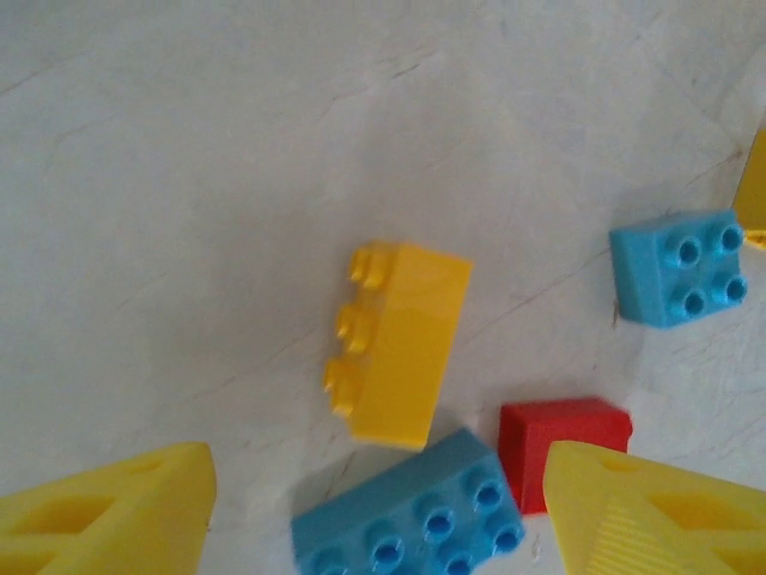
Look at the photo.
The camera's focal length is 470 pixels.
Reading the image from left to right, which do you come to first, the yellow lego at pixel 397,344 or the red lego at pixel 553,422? the yellow lego
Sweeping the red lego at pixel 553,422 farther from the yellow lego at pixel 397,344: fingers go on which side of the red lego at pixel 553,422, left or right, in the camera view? left
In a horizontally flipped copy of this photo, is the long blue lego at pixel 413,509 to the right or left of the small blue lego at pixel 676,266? right
